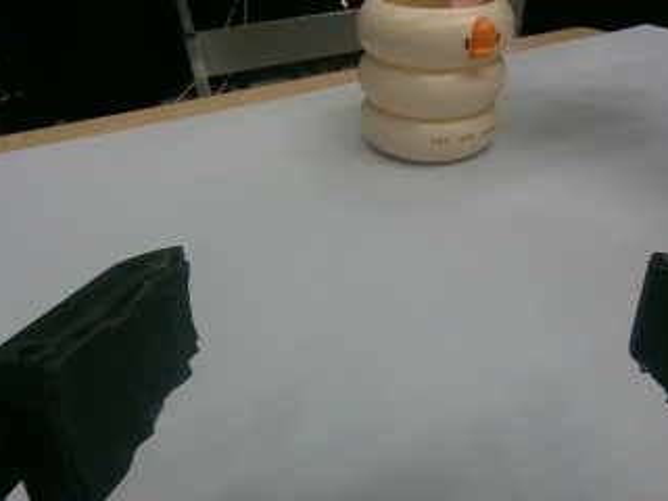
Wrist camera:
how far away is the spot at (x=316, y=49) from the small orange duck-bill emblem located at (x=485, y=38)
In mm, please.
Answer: 1698 mm
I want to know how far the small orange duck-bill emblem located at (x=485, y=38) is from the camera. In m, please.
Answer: 0.259 m
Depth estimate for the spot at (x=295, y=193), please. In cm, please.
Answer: 30.0 cm
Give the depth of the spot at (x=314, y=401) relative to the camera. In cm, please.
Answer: 18.0 cm
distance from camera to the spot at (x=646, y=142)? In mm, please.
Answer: 324 mm
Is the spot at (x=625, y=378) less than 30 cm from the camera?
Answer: yep
